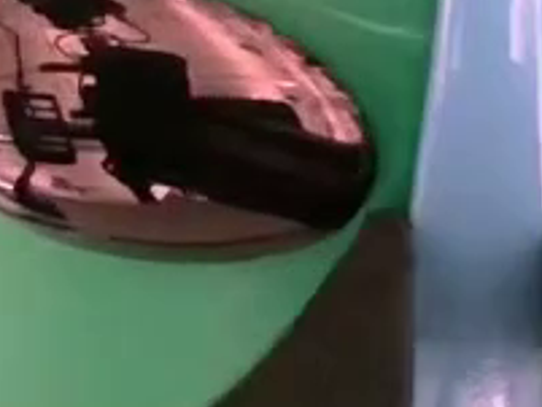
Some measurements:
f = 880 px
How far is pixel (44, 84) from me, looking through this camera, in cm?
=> 9.1 cm.
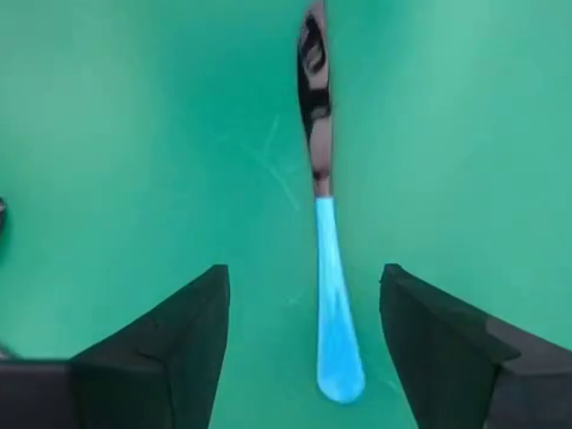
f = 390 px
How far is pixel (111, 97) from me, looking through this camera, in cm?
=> 25.9 cm.
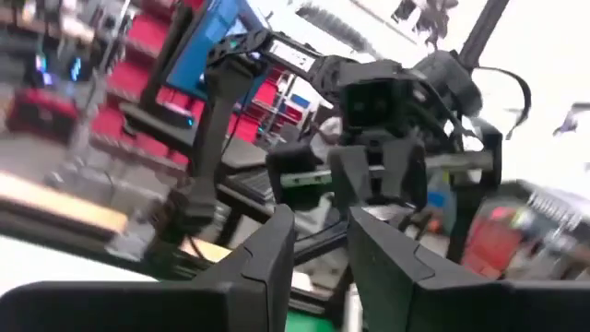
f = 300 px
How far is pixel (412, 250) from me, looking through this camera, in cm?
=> 7.0 cm.
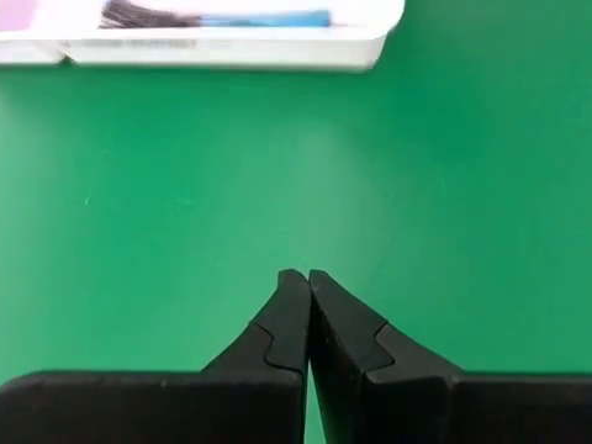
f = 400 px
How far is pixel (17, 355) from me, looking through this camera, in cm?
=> 25.7 cm.
